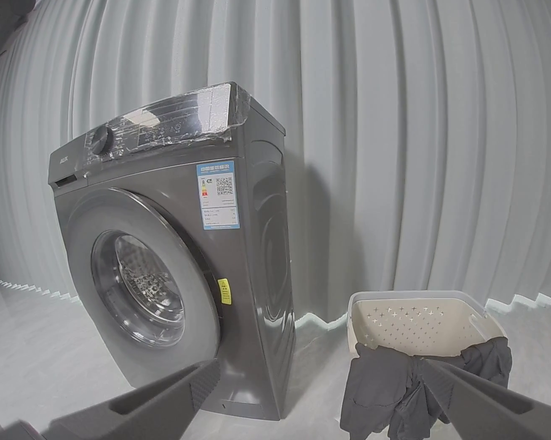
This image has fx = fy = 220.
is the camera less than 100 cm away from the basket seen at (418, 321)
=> yep
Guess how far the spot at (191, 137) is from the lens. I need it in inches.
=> roughly 13.6 in
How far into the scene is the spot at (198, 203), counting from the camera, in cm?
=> roughly 37.6 cm
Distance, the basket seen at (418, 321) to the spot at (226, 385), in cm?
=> roughly 59.2 cm
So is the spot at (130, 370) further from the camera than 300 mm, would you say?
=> yep
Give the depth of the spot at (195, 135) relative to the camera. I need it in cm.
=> roughly 34.2 cm
